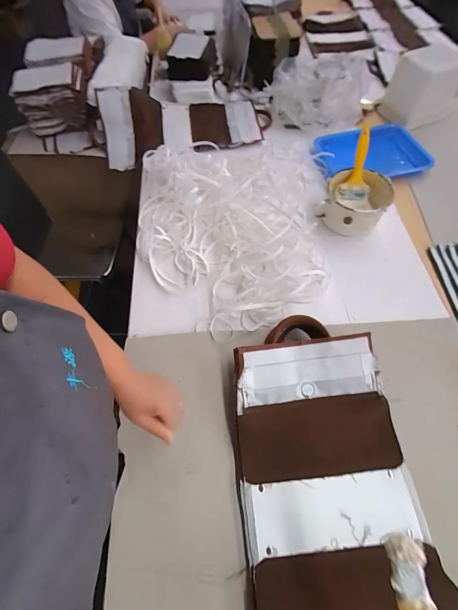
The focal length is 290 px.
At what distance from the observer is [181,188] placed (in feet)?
2.506

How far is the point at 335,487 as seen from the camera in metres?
0.431

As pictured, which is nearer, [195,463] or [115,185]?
[195,463]

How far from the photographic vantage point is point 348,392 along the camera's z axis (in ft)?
1.579

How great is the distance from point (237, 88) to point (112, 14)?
0.738m

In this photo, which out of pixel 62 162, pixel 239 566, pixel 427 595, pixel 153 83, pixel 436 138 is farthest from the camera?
pixel 153 83

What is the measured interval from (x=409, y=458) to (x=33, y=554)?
0.529 metres

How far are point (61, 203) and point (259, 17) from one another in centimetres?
96.3

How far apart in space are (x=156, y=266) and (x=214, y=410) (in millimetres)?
346

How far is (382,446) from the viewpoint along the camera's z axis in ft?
1.471

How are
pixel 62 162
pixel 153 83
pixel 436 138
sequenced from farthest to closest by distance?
pixel 153 83, pixel 62 162, pixel 436 138

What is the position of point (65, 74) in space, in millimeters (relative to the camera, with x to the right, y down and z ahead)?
(-546, -768, 959)

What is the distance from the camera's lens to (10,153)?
994mm

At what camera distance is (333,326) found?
592 millimetres

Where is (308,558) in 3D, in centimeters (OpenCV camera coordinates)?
(10.9, 34.9, 39.6)

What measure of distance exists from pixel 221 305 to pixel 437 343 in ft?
1.397

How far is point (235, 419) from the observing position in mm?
472

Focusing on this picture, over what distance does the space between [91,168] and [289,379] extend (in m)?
0.979

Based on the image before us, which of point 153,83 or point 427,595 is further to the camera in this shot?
point 153,83

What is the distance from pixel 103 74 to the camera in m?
1.073

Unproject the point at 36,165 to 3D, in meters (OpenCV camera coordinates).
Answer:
(-0.688, -0.499, 1.030)

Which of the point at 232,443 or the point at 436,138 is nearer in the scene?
the point at 232,443

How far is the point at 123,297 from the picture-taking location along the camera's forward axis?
107.3 cm
